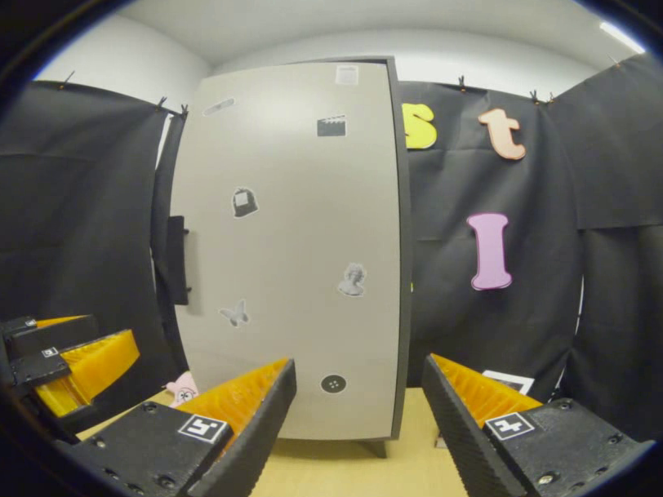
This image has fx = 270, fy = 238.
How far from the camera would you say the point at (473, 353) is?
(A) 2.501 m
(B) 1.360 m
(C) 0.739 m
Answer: (C) 0.739 m
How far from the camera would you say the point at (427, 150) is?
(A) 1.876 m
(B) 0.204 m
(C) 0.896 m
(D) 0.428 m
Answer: (C) 0.896 m
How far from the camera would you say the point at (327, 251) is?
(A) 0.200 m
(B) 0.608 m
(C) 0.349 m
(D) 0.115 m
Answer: (C) 0.349 m
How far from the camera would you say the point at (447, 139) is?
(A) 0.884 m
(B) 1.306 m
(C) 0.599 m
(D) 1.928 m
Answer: (A) 0.884 m
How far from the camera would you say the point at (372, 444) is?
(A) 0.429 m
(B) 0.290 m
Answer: (A) 0.429 m
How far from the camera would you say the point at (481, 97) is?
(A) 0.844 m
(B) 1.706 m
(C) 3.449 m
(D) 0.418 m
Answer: (A) 0.844 m
